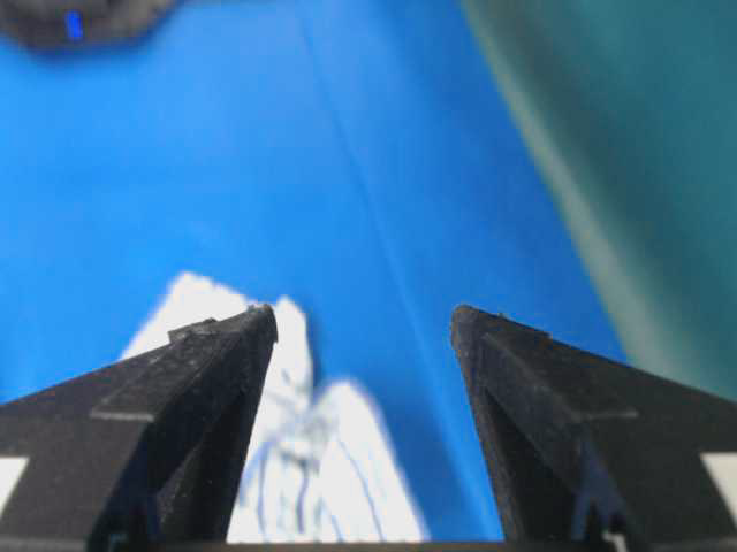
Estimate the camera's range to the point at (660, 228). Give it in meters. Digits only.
0.521

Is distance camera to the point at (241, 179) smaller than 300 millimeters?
no

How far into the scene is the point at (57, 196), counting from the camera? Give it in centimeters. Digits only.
54.7

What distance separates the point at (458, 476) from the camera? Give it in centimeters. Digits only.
49.5

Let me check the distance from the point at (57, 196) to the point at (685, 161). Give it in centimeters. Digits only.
44.0

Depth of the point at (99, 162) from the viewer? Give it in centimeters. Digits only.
56.6

